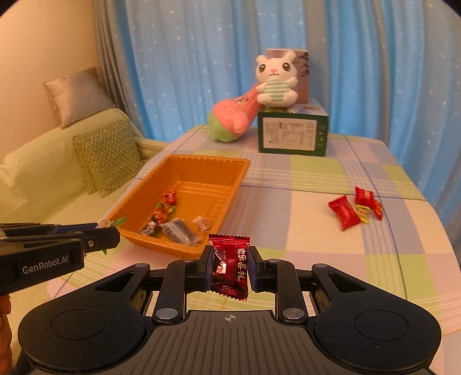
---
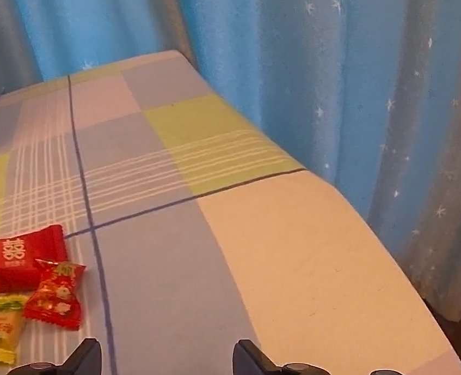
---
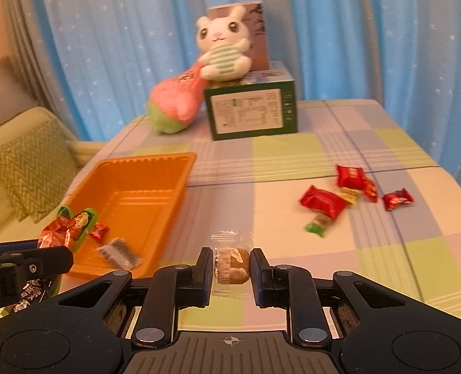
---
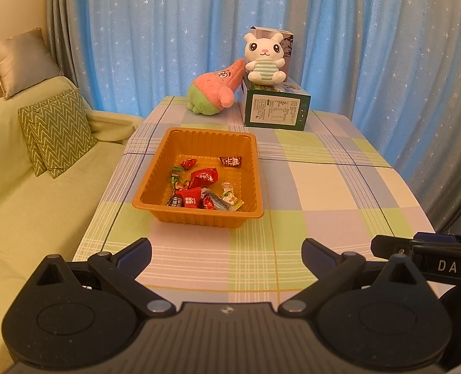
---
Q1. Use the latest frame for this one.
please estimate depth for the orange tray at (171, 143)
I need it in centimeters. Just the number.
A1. 54.2

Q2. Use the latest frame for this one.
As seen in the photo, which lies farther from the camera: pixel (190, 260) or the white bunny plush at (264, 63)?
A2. white bunny plush at (264, 63)

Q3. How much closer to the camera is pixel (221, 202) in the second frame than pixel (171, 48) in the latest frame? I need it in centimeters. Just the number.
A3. 65.9

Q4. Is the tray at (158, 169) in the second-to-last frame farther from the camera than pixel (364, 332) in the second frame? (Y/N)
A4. Y

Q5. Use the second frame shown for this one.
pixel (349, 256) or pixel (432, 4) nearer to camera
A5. pixel (349, 256)

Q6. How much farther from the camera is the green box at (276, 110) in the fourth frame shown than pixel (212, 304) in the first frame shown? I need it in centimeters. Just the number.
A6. 40.7

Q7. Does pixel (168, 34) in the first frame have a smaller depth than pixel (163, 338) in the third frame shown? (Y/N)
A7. N

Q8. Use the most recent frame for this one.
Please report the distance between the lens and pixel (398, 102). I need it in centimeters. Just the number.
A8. 80.8

